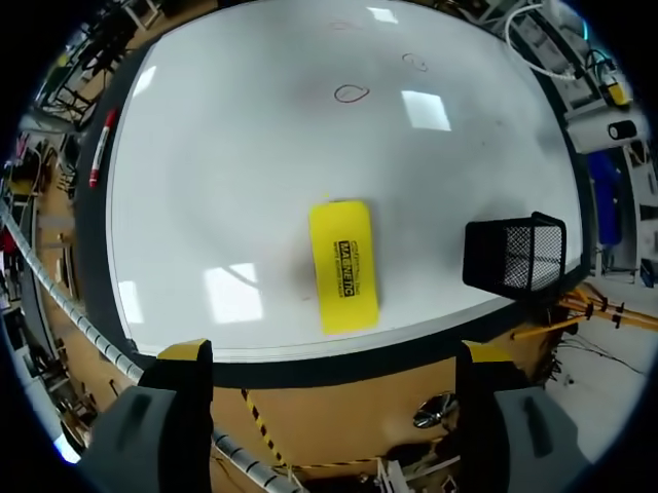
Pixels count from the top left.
depth at the eraser at [343, 266] - 17.5 cm.
depth at point [435, 189] - 20.5 cm.
depth at point [255, 247] - 19.4 cm.
depth at point [266, 383] - 20.8 cm.
depth at point [168, 323] - 19.0 cm.
depth at point [314, 349] - 20.5 cm.
depth of point [313, 409] - 103.5 cm.
